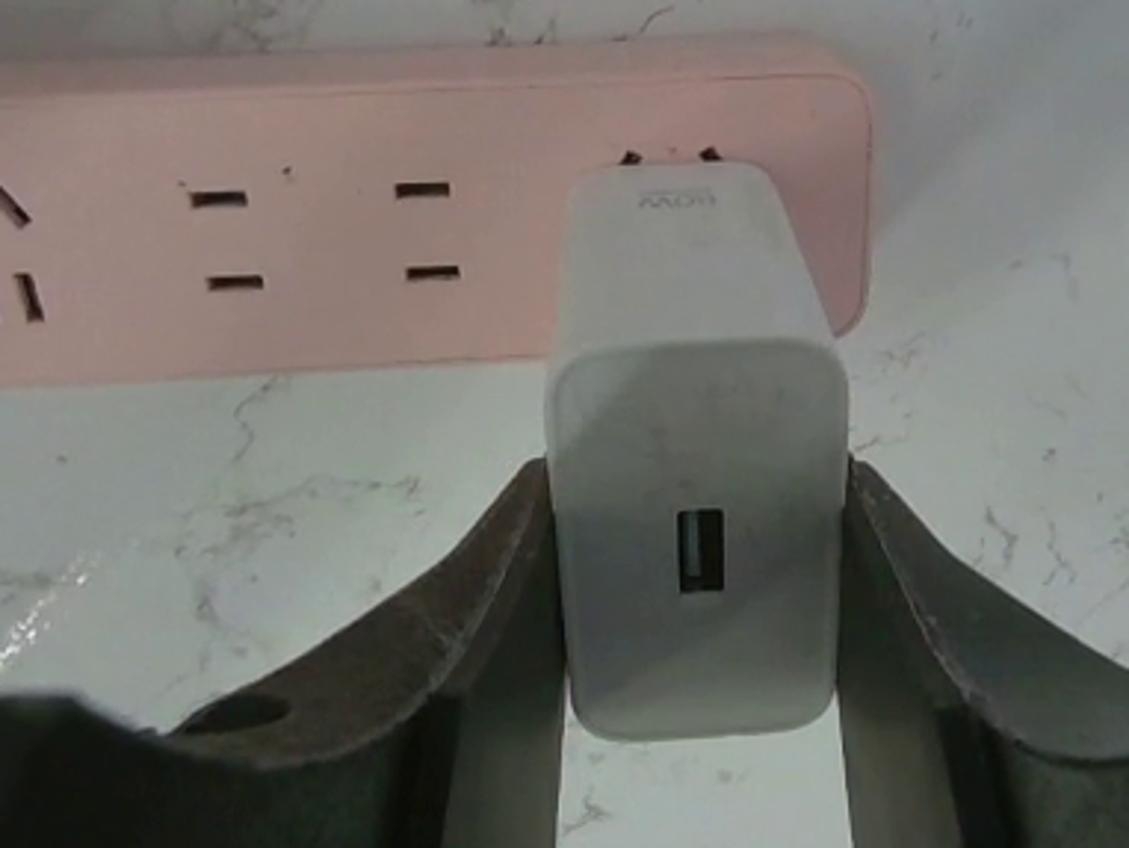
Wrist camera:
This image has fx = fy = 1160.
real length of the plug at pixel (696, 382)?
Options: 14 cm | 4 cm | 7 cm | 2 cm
7 cm
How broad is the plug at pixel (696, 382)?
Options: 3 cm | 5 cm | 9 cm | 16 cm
3 cm
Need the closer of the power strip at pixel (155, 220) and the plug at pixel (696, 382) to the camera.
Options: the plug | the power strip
the plug
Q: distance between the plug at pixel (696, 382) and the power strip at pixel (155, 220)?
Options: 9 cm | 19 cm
9 cm
